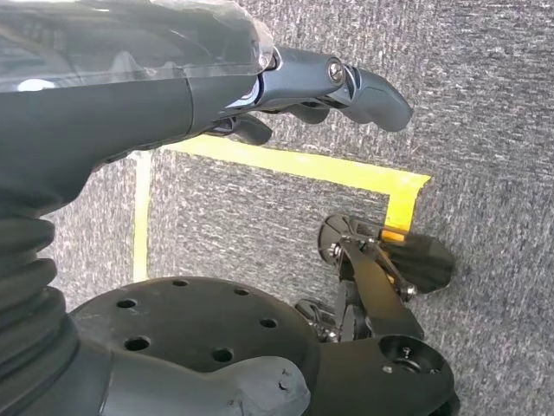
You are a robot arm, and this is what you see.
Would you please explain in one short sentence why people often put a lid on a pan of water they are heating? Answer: A lid traps the heat, so the water boils sooner.
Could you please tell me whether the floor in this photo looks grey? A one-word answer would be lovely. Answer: Yes
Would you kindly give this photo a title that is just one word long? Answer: Robotics
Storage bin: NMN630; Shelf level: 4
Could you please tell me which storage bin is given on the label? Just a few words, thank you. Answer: Storage bin NMN630
how much deeper in the frame is the spot at column 253, row 254 than the spot at column 480, row 97
In cm, please. No need to be exact. Reply in plain English. Answer: 19 centimeters farther.
distance camera the carpet floor at column 549, row 173
In cm, please. No need to be exact. Reply in plain English. Answer: The carpet floor at column 549, row 173 sits about 40 centimeters away.
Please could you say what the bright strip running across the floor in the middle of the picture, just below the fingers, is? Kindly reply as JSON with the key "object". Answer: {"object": "yellow tape"}
Compute the depth of the spot at column 386, row 187 in camera coordinates. In cm, please. No need to be exact. Reply in plain English. Answer: Its depth is about 50 centimeters.
